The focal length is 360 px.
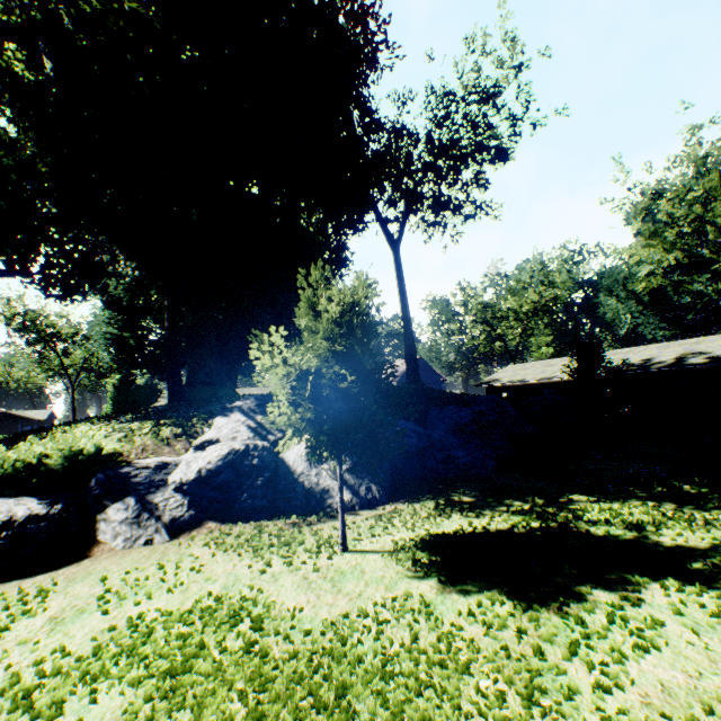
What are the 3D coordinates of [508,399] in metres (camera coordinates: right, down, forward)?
(10.96, 2.88, 26.67)

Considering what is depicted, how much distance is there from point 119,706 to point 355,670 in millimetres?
2108

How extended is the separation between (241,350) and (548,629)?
133ft

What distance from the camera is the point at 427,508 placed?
8328mm

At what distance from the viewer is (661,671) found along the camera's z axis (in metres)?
3.19

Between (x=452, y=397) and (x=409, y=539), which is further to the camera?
(x=452, y=397)

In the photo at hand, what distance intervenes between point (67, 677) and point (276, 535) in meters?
3.79

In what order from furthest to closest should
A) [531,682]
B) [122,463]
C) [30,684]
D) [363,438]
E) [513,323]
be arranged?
[513,323], [122,463], [363,438], [30,684], [531,682]

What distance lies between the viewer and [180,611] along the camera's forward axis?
4.57 meters

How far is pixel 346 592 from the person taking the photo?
16.1ft

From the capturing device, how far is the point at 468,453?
38.4 feet

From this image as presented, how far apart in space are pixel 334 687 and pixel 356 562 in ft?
8.59

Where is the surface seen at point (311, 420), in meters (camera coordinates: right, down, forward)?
(-0.80, 0.98, 5.85)

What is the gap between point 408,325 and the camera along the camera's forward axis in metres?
19.3

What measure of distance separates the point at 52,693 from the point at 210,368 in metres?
22.2

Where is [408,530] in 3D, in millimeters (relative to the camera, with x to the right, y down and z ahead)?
(942, 3336, 7094)

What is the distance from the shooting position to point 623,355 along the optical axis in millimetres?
30969

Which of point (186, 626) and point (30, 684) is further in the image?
point (186, 626)

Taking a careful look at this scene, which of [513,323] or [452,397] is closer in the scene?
[452,397]

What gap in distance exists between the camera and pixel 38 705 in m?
3.28

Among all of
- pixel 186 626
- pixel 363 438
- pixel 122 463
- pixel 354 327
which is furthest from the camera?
pixel 122 463

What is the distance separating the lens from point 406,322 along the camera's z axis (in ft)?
63.5

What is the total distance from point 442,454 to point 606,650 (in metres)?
8.11
